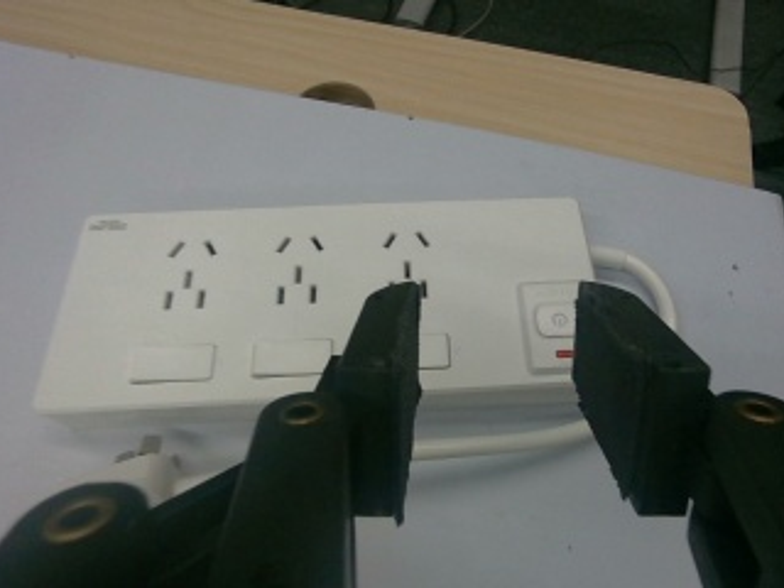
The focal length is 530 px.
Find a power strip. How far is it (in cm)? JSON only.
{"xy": [214, 297], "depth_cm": 21.0}
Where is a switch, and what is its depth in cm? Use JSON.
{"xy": [182, 361], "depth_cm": 19.8}
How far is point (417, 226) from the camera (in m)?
0.23
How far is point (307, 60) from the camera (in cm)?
34.2
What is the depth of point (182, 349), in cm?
20.0
